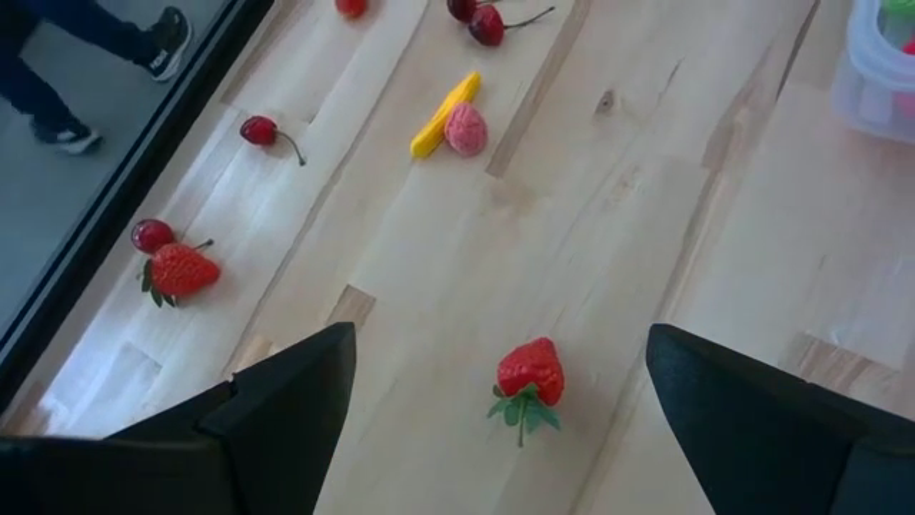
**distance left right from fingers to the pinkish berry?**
Left 0.7 cm

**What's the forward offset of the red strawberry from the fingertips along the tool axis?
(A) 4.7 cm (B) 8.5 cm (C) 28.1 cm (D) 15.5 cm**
B

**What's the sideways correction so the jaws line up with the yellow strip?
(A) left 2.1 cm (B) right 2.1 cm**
A

